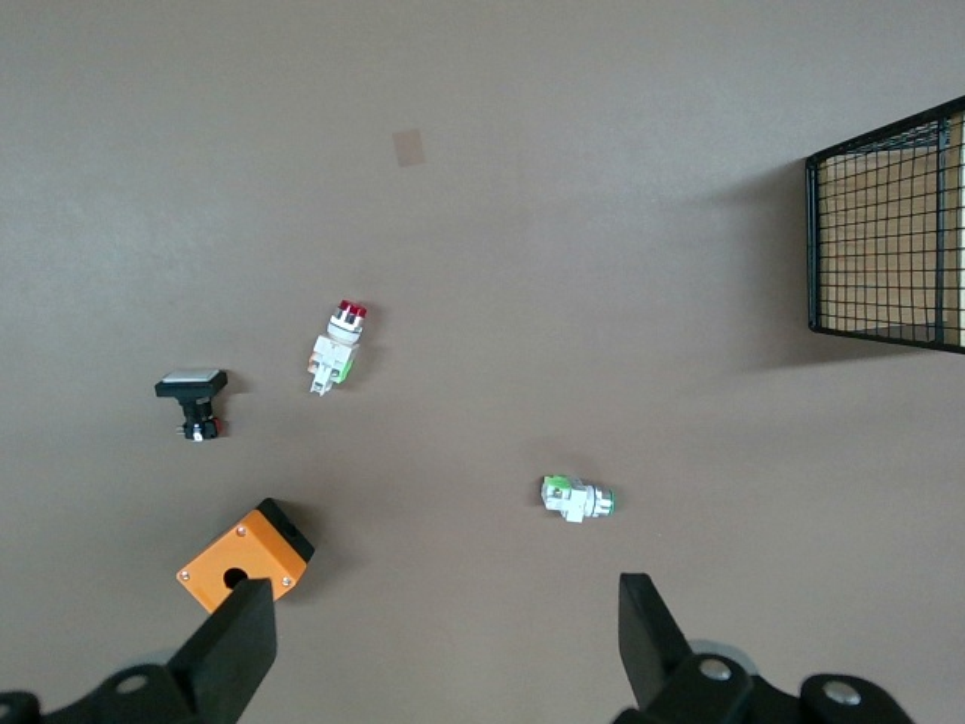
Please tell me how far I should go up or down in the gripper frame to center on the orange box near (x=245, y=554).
The TCP, moving up or down in the tool frame to center on the orange box near (x=245, y=554), needs to go 12.2 centimeters down.

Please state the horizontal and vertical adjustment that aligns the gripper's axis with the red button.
In the plane perpendicular to the gripper's axis, the tool must move to align with the red button by 11.9 centimeters to the left and 5.2 centimeters up.

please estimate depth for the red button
In this image, the depth of the red button is roughly 50.2 centimeters.

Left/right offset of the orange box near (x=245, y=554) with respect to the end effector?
The left/right gap between the gripper fingers and the orange box measures 19.4 centimeters to the left.

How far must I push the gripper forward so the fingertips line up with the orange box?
Only counting the approach direction, the orange box is forward of the fingertip plane by 31.4 centimeters.

